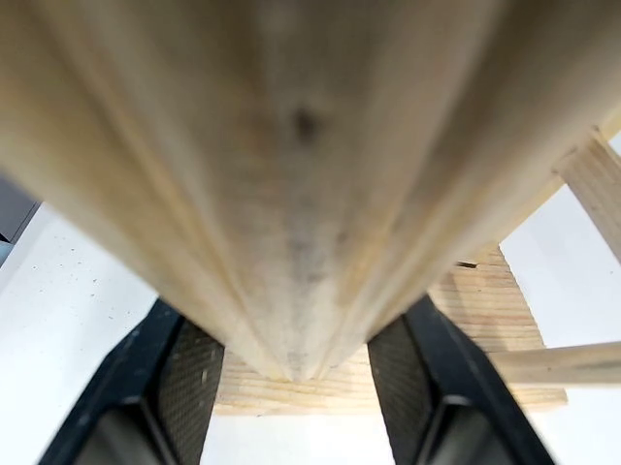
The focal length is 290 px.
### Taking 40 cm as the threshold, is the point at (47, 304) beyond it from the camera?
no

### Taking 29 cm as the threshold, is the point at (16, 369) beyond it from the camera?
no

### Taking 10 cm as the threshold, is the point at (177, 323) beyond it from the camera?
no

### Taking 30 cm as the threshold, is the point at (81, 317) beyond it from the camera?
no

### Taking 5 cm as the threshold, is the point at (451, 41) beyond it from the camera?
no

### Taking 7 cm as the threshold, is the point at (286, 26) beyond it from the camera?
no

